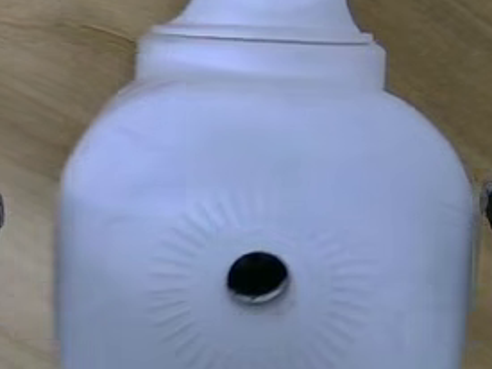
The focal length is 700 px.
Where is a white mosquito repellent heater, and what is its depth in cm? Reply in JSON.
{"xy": [267, 219], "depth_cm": 8.5}
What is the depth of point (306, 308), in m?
0.087
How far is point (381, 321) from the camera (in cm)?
8.6
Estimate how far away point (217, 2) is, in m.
0.093
